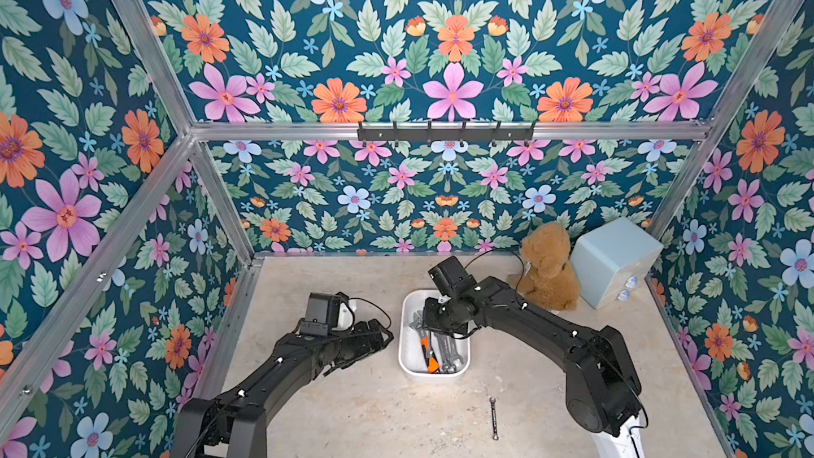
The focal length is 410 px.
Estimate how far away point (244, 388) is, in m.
0.521
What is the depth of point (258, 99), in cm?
90.8
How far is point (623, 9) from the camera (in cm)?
77.7
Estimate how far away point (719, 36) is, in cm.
82.0
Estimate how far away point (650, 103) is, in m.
0.918
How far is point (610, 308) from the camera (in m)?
1.101
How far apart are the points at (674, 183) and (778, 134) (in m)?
0.276
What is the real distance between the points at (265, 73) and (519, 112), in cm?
55.4
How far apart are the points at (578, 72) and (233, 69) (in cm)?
71.6
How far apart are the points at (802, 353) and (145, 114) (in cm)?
134.5
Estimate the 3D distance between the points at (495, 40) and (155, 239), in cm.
81.0
